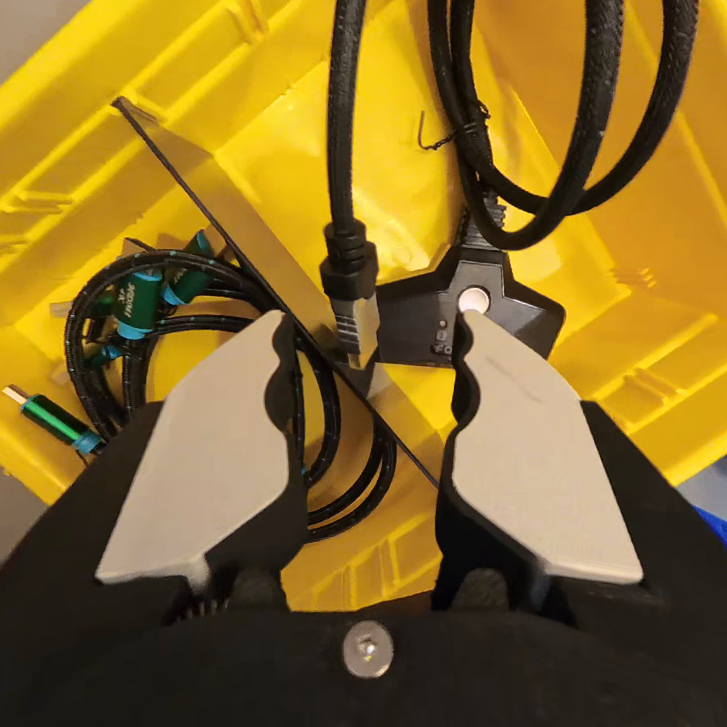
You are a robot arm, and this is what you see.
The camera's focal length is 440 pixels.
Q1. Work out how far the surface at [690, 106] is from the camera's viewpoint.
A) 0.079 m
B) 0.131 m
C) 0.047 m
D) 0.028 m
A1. B

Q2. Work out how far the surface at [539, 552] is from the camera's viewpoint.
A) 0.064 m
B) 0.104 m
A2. A

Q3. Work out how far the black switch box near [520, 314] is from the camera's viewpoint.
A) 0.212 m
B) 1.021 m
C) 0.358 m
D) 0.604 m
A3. A

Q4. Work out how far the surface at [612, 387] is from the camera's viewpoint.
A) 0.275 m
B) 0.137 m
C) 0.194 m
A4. C

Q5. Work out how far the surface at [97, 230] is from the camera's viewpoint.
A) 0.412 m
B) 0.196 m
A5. B

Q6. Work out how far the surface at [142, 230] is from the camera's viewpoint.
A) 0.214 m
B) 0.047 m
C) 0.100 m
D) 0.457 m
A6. A

